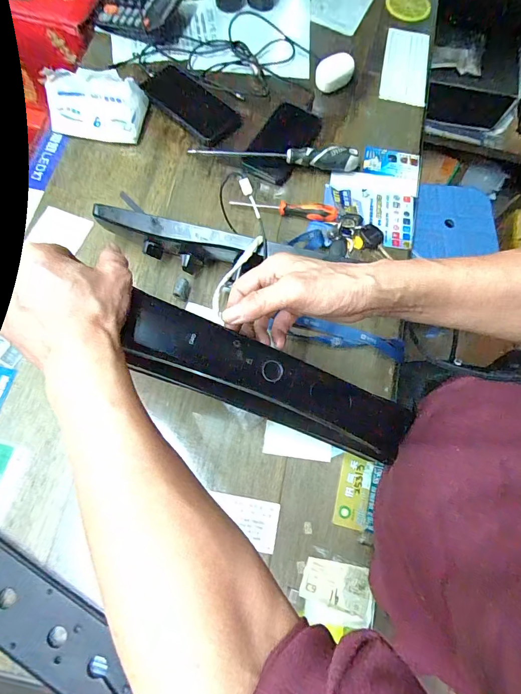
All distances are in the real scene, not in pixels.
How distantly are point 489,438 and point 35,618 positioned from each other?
48.0 cm

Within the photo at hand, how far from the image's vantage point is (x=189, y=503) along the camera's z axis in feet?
0.64

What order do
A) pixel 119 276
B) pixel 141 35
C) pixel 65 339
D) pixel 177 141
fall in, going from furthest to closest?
1. pixel 141 35
2. pixel 177 141
3. pixel 119 276
4. pixel 65 339

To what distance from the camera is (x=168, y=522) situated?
0.609 feet

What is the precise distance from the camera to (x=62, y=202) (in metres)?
0.57

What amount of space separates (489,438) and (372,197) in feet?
1.41

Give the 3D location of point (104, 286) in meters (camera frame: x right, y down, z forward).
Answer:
(-0.117, -0.046, 0.277)

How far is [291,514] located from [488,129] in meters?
1.12

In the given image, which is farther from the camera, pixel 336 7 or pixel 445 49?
pixel 445 49

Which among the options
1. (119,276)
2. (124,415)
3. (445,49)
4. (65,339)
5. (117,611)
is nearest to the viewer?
(117,611)

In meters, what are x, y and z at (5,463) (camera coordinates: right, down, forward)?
(-0.311, 0.143, 0.451)

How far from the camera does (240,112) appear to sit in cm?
61.2

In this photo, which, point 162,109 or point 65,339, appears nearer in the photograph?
point 65,339

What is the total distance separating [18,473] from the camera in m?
0.45

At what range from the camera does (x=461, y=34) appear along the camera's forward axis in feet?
2.94

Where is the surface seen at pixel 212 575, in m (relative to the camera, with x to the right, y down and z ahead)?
(-0.023, 0.108, 0.175)

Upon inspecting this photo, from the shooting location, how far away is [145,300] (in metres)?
0.32

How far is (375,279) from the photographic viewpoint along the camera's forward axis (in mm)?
295

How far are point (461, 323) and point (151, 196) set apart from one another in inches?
18.91

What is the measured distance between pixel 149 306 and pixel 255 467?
0.791ft

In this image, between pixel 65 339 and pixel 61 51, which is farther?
pixel 61 51

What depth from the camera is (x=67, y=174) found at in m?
0.58

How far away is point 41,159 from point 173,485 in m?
0.63
